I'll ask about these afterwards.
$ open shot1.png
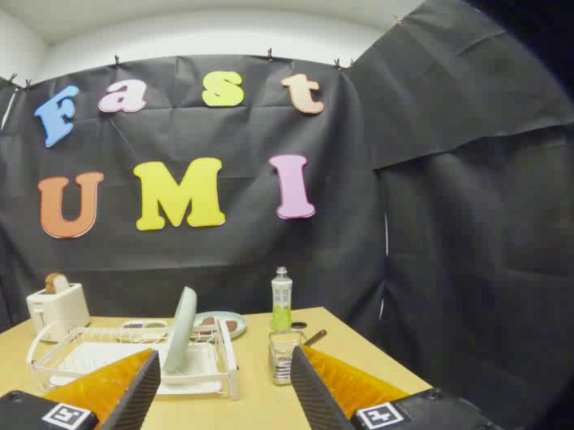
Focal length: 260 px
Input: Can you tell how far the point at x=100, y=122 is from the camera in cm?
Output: Depth: 87.0cm.
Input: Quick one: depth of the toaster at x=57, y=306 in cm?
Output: 45.9cm, roughly.
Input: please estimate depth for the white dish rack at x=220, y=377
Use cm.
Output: Estimated at 35.0cm.
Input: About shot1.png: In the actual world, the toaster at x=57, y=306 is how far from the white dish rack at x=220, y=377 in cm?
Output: 51.9cm
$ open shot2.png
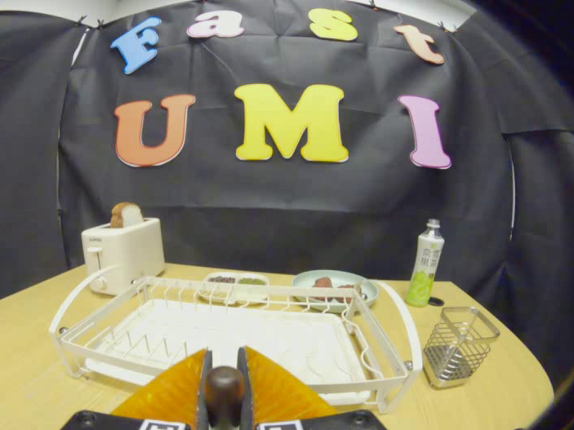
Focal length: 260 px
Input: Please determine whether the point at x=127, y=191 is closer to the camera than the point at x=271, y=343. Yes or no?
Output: No.
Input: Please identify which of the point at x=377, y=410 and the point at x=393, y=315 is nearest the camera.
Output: the point at x=377, y=410
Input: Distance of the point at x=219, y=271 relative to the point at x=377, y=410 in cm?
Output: About 61.3cm, straight-line.
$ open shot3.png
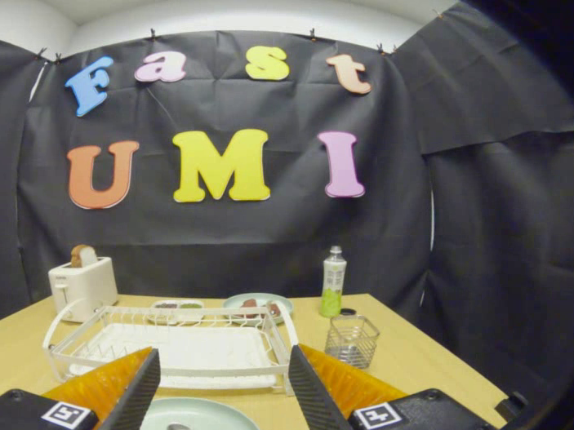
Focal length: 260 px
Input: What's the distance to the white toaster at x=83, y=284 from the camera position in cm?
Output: Maybe 47.0cm.
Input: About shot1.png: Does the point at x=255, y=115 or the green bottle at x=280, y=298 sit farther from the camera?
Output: My answer is the point at x=255, y=115.
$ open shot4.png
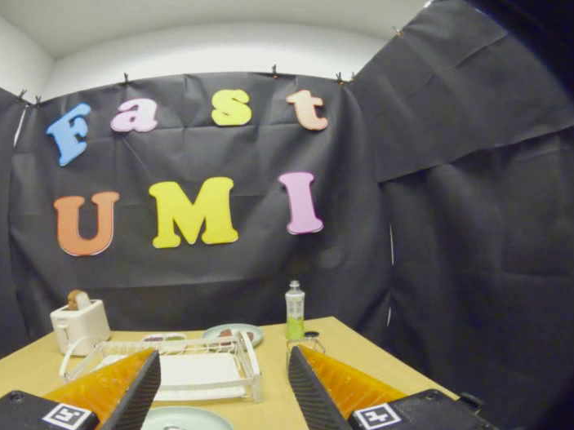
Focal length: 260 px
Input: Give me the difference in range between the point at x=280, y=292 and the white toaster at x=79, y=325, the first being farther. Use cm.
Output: Looks like 57.3cm.
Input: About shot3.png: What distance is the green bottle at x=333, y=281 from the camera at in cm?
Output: Its depth is about 68.3cm.
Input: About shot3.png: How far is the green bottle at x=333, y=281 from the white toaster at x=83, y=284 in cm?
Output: That's roughly 64.8cm.
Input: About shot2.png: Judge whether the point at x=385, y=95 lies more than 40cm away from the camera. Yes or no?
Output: Yes.
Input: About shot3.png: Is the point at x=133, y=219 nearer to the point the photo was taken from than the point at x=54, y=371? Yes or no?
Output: No.
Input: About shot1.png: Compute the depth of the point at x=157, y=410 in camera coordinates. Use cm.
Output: 26.6cm or so.
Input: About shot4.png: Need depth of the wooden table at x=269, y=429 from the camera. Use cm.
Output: The wooden table at x=269, y=429 sits about 28.7cm away.
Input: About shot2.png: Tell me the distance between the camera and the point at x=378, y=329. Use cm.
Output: It's 31.4cm away.
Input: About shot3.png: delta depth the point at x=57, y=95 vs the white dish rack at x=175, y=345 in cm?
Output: Looks like 29.7cm.
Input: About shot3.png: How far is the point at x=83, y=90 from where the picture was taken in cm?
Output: Depth: 77.1cm.
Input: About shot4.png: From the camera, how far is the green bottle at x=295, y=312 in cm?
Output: The green bottle at x=295, y=312 sits about 76.9cm away.
